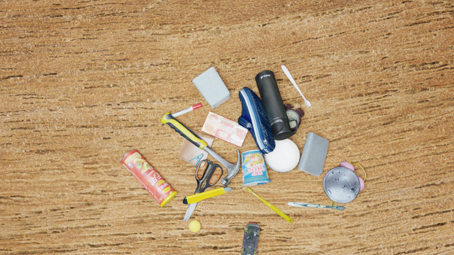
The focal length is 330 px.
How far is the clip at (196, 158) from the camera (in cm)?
112.6
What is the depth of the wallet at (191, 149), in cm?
114.3
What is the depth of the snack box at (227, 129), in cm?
114.1
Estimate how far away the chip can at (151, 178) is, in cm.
111.3
